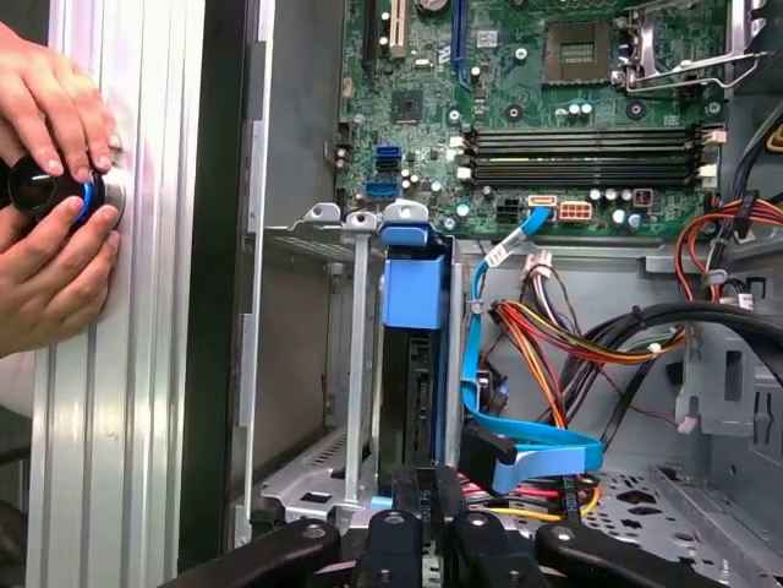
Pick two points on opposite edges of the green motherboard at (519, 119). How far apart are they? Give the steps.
True size ≈ 24.6 cm
Edge pixels: (340, 119), (723, 119)
Size in pixels = 723 − 340 = 383 px
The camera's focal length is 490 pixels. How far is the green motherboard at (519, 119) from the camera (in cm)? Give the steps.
Distance from the camera = focal length × true size / size in pixels = 490 × 24.6 / 383 = 31.5 cm
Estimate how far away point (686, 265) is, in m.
0.299
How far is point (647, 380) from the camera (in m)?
0.315
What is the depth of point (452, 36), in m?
0.322
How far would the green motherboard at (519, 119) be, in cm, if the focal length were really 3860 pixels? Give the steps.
Distance from the camera = focal length × true size / size in pixels = 3860 × 24.6 / 383 = 247.9 cm
